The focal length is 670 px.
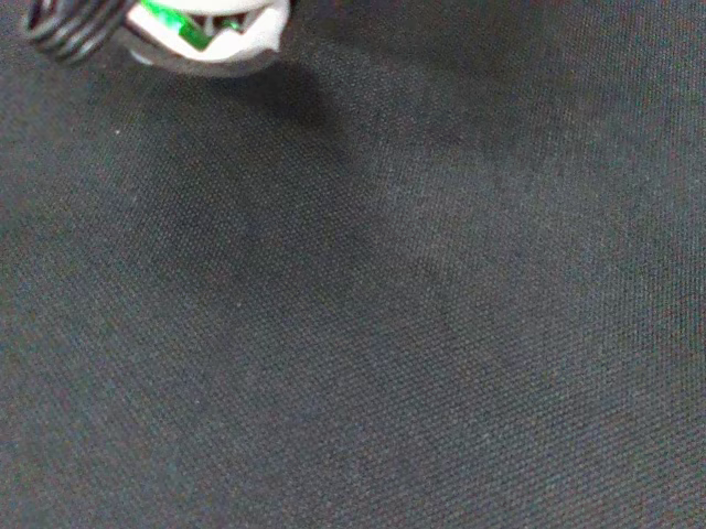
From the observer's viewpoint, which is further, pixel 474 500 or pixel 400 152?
pixel 400 152

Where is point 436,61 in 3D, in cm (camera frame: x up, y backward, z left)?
(3.9, -13.0, -1.5)

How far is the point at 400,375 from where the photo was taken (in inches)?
4.05

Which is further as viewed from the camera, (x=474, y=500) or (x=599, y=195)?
(x=599, y=195)

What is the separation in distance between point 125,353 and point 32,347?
14 mm

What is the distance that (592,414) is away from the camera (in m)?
0.101

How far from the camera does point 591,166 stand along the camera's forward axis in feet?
0.396

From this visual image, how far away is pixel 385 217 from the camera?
0.115 meters

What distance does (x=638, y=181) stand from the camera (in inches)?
4.72

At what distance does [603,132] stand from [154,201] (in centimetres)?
8.1

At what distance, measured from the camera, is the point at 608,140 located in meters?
0.124

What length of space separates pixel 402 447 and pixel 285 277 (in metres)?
0.033

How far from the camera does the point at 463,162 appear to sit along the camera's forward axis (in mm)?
120

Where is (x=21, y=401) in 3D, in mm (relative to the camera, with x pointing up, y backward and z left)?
(-20, -99, 49)

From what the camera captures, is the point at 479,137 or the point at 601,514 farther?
the point at 479,137

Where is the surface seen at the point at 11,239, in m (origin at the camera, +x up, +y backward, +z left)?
(0.004, -0.111, 0.056)

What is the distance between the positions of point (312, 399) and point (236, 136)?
50 millimetres

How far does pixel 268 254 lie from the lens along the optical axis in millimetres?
111

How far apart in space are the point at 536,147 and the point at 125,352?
7.8 centimetres

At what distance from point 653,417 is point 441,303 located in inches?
1.39

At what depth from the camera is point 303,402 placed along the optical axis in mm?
100
